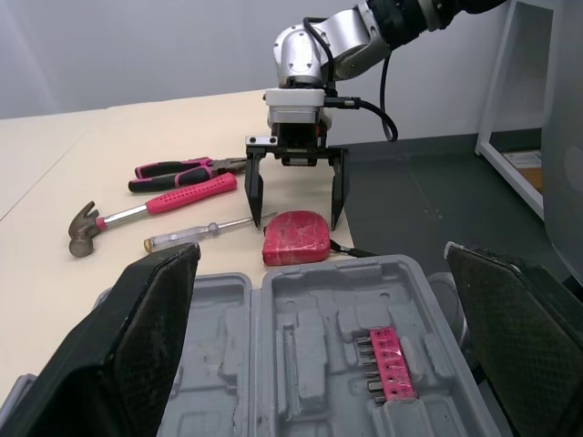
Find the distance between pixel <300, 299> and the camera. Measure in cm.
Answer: ~26.8 centimetres
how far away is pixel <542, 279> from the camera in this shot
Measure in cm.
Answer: ~7.1 centimetres
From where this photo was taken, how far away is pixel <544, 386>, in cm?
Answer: ~6.4 centimetres
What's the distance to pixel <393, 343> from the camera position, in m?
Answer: ~0.221 metres
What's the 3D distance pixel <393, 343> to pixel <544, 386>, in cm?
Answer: ~16.5 centimetres
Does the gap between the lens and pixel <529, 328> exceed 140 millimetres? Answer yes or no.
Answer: no
